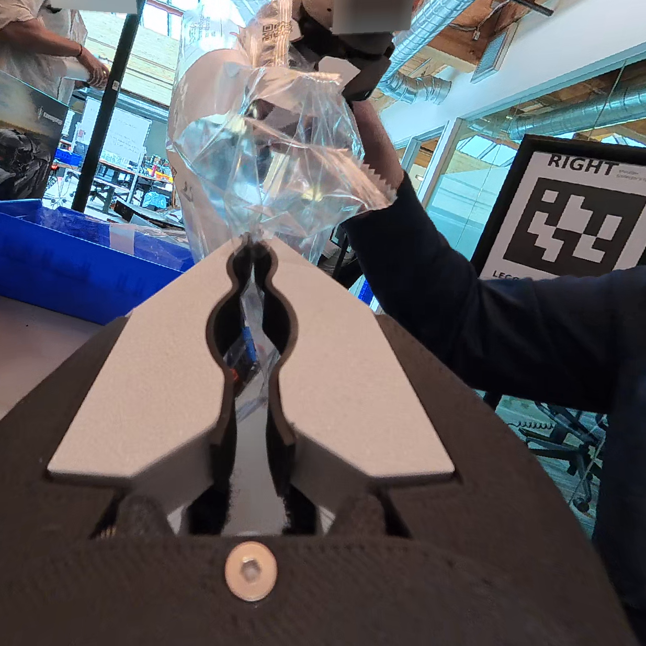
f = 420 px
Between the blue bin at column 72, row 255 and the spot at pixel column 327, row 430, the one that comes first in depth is the spot at pixel column 327, row 430.
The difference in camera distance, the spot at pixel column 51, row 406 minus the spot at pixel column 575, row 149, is -0.679 meters.
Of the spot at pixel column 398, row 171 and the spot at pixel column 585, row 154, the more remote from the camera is the spot at pixel column 585, row 154.
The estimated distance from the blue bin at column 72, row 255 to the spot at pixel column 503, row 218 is 0.721 meters.
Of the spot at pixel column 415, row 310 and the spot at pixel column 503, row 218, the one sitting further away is the spot at pixel column 503, row 218.
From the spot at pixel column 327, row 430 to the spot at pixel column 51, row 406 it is 0.048 meters.
